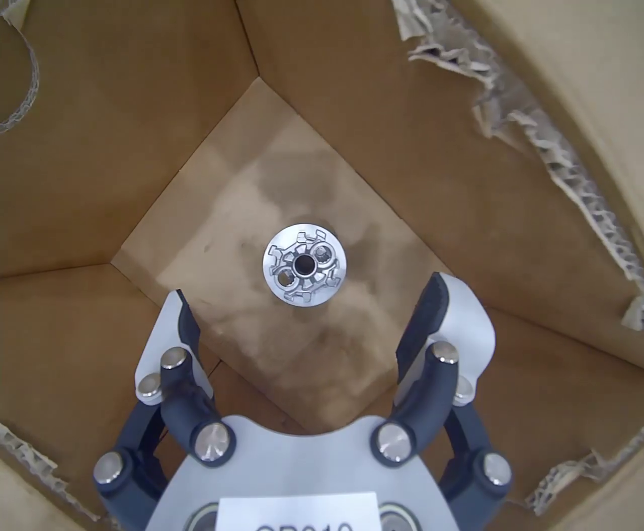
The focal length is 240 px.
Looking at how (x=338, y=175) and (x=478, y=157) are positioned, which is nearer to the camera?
(x=478, y=157)

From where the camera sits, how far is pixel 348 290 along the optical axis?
0.755 ft

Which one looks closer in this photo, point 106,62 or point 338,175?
point 106,62

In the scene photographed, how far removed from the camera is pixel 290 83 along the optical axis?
0.163 m

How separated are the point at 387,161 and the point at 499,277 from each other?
0.354 feet

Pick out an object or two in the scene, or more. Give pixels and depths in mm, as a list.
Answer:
- box [126, 125]: 137 mm

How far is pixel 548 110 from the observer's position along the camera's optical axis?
0.061 m

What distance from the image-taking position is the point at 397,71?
0.279 feet

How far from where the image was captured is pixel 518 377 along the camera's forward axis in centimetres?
15.5

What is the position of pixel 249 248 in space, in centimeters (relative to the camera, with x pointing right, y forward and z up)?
(-5.9, 22.4, 1.7)

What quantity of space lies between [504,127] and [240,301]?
0.721 feet

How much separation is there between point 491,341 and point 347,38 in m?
0.124

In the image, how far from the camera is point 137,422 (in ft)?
0.247

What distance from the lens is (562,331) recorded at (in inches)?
5.56

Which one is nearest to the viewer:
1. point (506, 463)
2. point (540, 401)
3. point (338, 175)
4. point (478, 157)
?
point (506, 463)

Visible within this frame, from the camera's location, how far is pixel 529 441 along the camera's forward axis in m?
0.125

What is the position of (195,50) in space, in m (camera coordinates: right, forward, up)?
(-0.068, 0.132, 0.127)

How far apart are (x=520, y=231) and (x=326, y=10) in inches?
4.77
